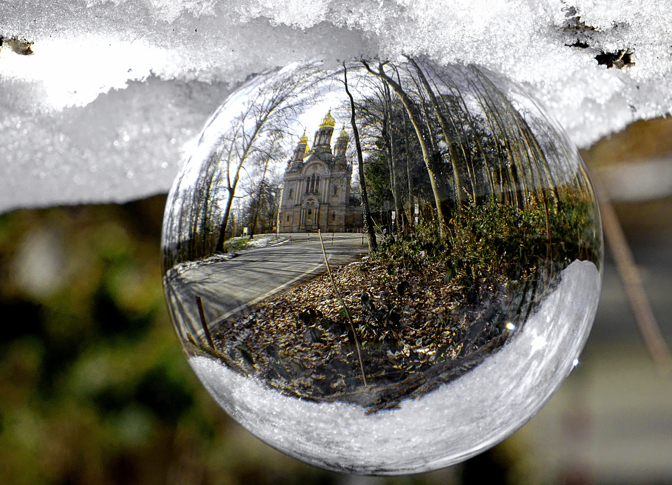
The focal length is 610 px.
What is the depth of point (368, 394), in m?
0.114
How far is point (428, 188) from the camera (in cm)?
10.4
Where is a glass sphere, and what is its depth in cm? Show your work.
Position in the image: (380, 259)
Endpoints: (165, 253), (599, 270)
Size in the image = sqrt((599 - 165)**2 + (270 - 253)**2) = 434 px
True size ~ 8.0 cm
Depth = focal length * true size / size in the image = 610 * 8.0 / 434 = 11.2 cm
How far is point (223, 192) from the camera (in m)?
0.112
